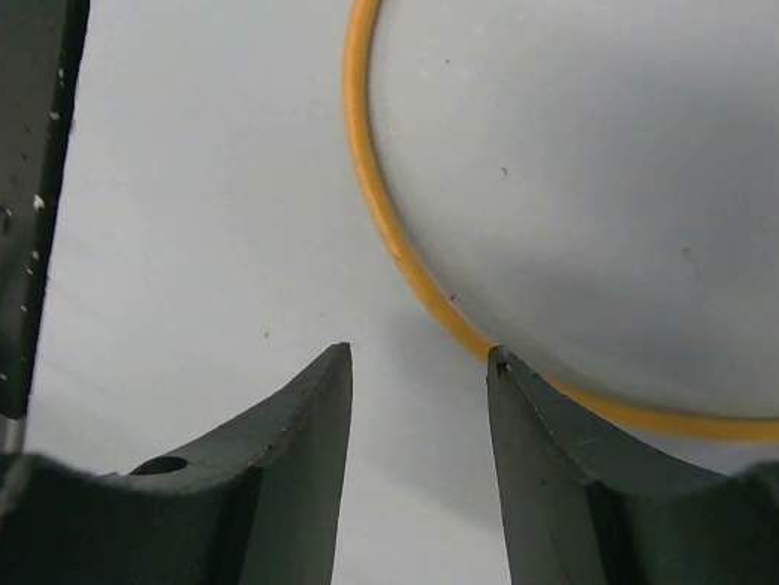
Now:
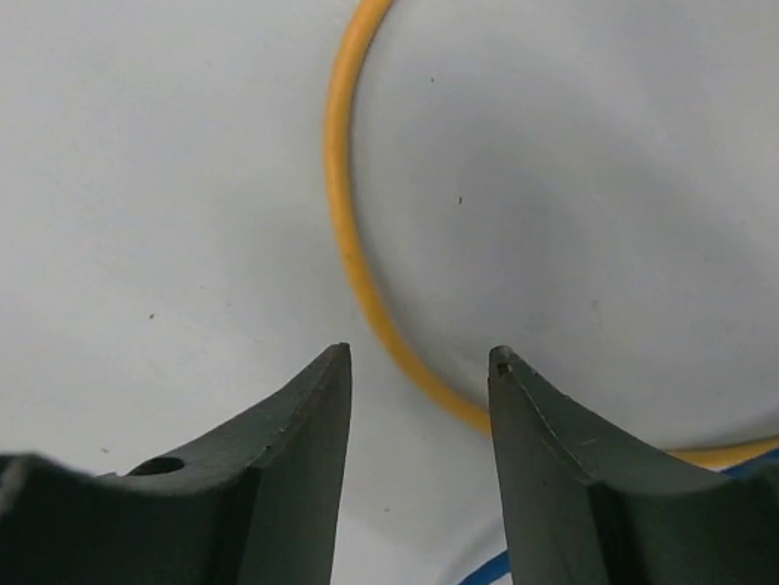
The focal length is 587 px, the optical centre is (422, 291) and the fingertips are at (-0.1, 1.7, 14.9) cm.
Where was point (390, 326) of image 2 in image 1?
[454, 315]
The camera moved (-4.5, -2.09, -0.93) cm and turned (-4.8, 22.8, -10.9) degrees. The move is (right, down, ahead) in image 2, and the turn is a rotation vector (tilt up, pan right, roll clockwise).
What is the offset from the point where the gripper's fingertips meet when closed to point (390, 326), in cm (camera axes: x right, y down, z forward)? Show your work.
In image 1: (454, 315)
Lens distortion: small
With the camera's turn undone = (454, 315) rotated by (4.8, -22.8, 10.9) degrees = (213, 248)
Disparity in x = 213 - 390 = -177 px
Pixels from centre = 213 - 422 = -209 px
Depth = (focal length * move right - pixels from centre * move ahead) / disparity = (587 * (-4.5) - (-209) * (-0.93)) / (-177) = (-2641.5 - 194.37) / (-177) = -2835.87 / (-177) = 16.0 cm
Right of the camera = (x - centre x) * depth / focal length = (390 - 422) * 16.0 / 587 = -0.9 cm
Down from the camera = (y - centre y) * depth / focal length = (326 - 291) * 16.0 / 587 = 1.0 cm
Offset = (right, down, depth) - fingertips = (-0.9, 1.0, 16.0) - (-0.1, 1.7, 14.9) = (-0.8, -0.7, 1.1) cm
Would the fingertips close on that exact spot? maybe
